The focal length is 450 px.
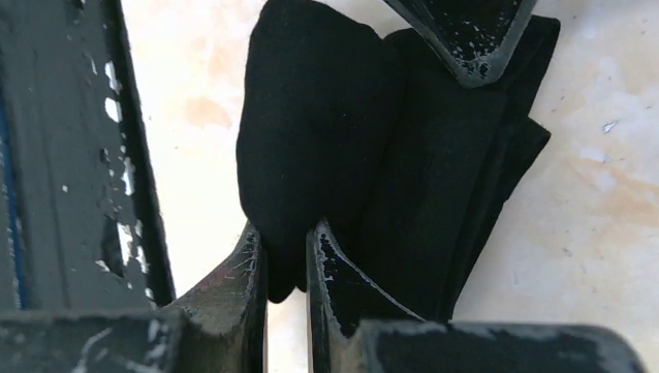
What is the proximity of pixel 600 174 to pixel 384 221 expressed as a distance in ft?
0.256

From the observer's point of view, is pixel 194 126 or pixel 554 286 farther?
pixel 194 126

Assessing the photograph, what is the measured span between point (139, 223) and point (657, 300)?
19.7 cm

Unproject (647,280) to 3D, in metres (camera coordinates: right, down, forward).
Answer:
(0.107, 0.032, 0.158)

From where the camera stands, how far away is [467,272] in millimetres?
163

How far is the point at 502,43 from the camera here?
0.134 m

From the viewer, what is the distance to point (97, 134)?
7.73 inches

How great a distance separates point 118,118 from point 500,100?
0.160m

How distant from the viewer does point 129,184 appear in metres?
0.193

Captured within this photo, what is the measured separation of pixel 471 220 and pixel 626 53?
8.3 centimetres

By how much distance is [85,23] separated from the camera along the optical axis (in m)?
0.202

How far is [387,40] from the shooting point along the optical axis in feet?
0.554

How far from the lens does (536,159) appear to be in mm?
166

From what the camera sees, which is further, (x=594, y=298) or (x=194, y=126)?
(x=194, y=126)

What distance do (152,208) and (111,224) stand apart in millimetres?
20

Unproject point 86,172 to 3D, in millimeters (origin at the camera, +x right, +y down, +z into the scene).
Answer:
(-111, -7, 196)

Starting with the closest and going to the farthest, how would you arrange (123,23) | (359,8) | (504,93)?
(504,93)
(359,8)
(123,23)

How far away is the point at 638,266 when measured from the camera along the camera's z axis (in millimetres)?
158

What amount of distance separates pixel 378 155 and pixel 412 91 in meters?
0.030

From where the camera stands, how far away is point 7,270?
7.67 inches

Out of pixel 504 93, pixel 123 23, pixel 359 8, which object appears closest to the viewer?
pixel 504 93

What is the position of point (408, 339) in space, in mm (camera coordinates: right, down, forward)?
(6, 11, 34)

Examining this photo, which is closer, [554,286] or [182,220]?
[554,286]
